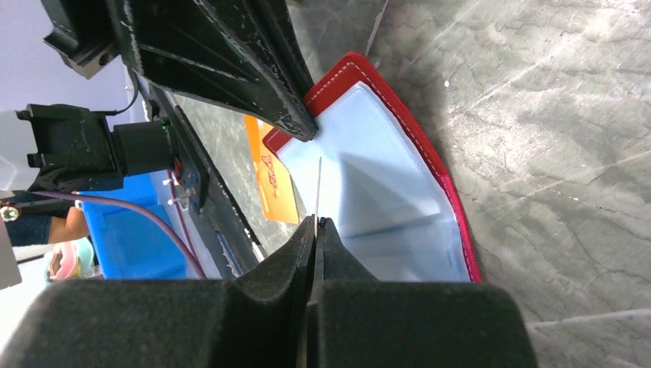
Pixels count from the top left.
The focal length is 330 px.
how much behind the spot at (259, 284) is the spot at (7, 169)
about 21.7 centimetres
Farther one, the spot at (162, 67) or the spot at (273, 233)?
the spot at (273, 233)
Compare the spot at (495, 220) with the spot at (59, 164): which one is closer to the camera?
the spot at (495, 220)
